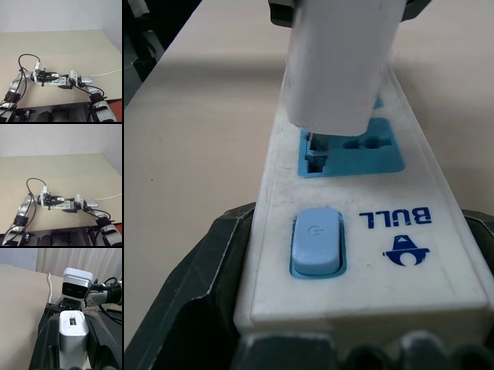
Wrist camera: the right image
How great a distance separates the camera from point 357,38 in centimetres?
6.3

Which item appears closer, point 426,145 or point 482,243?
point 482,243

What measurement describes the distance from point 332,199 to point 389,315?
3.3 centimetres

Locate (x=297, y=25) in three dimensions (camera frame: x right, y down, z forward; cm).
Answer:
(-0.3, -3.6, 6.8)

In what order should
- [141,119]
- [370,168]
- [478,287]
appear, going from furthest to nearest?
1. [141,119]
2. [370,168]
3. [478,287]

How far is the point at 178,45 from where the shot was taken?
1.012 ft

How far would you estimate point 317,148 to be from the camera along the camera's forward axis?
98 millimetres

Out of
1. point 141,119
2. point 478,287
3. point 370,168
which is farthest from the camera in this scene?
point 141,119

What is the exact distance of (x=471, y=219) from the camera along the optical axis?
7.8cm

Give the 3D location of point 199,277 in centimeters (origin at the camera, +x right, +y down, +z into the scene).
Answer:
(-2.2, 1.8, 6.2)

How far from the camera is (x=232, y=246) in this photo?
69mm

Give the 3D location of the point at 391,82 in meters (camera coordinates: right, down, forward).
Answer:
(0.038, -0.047, 0.137)

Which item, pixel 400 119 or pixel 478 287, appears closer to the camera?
pixel 478 287

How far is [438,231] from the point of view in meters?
0.070

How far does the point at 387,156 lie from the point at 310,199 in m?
0.029

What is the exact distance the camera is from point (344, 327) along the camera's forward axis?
61 millimetres

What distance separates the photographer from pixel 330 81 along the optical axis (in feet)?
0.228

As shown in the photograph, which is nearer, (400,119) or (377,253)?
(377,253)

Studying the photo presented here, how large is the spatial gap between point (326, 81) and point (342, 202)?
3.1cm

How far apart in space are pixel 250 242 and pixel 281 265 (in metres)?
0.011

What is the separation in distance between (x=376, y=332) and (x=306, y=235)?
0.025 meters

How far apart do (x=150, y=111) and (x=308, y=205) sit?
0.586ft

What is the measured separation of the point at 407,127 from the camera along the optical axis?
0.347ft
